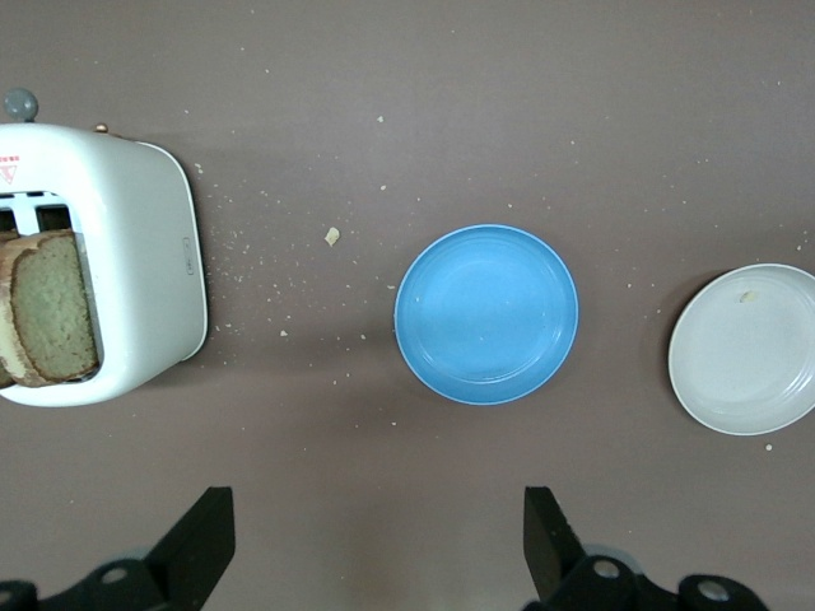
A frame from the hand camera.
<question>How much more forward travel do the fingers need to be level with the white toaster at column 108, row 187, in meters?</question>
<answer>Something like 0.226 m.</answer>
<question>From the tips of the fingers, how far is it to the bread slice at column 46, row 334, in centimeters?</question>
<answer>About 32.5 cm from the bread slice at column 46, row 334.</answer>
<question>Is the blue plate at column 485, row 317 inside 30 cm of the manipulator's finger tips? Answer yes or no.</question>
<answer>no</answer>
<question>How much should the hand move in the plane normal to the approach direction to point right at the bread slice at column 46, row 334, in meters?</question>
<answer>To line the gripper up with the bread slice at column 46, row 334 in its own frame, it should move 0.257 m to the left and 0.028 m up.</answer>
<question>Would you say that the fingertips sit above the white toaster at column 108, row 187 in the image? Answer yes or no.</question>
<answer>No.</answer>
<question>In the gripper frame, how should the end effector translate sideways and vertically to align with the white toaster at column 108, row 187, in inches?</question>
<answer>To line the gripper up with the white toaster at column 108, row 187 in its own frame, it should move 8.8 in to the left and 5.4 in up.</answer>
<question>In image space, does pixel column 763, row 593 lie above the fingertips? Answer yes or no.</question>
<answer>No.</answer>
